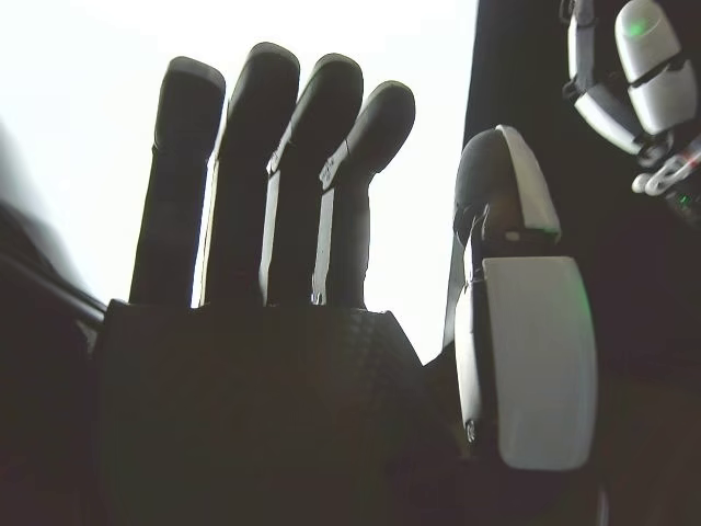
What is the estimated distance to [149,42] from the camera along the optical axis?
0.964 feet

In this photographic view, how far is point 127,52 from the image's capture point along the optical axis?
0.290m

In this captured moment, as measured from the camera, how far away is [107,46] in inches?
11.10
